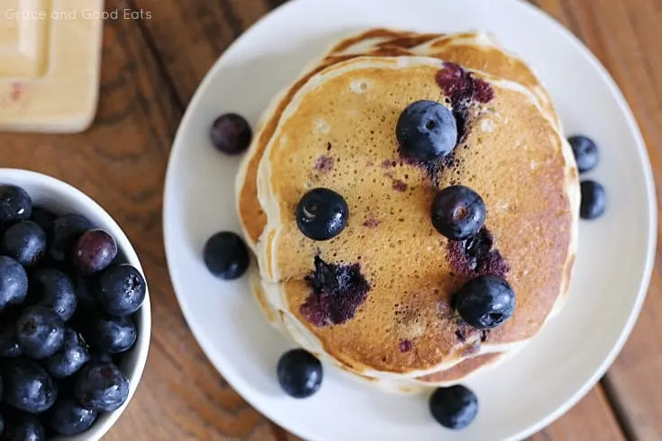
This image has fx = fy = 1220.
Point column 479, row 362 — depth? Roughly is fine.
roughly 0.38 m
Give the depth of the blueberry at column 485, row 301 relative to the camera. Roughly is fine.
roughly 0.34 m
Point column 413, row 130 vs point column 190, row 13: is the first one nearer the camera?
yes
